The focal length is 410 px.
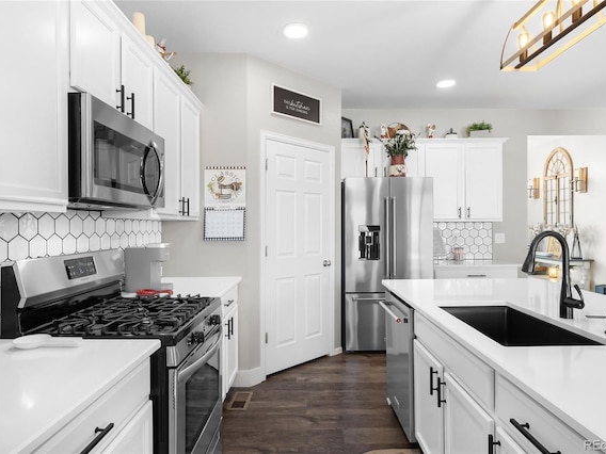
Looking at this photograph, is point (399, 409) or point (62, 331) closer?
point (62, 331)

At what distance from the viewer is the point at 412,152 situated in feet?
15.3

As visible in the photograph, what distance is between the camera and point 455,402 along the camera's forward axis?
1.62 metres

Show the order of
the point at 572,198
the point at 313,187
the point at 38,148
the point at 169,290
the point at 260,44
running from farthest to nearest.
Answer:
1. the point at 572,198
2. the point at 313,187
3. the point at 260,44
4. the point at 169,290
5. the point at 38,148

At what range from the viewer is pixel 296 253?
373 cm

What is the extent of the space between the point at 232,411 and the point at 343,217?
2130mm

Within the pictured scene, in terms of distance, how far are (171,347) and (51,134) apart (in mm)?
844

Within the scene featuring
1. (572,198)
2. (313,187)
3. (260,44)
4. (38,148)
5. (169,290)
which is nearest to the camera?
(38,148)

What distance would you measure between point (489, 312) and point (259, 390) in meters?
1.92

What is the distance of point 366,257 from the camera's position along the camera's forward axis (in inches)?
164

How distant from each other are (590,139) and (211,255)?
579 centimetres

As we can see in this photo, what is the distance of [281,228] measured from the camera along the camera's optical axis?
3.60m

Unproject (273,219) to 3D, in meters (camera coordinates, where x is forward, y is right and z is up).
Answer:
(3.54, -0.25, 0.07)

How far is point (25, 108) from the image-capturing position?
129 cm

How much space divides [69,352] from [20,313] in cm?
38

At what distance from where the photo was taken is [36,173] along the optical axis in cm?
134

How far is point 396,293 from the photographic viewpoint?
2.42m

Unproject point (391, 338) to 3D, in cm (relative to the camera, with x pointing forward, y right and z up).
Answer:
(266, 58, -73)

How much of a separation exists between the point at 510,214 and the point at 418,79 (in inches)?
84.5

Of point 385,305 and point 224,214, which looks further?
point 224,214

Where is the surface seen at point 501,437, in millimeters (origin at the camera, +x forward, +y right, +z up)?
(1202, 591, -625)

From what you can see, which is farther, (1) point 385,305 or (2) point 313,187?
(2) point 313,187

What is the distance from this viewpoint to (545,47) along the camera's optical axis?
1853mm
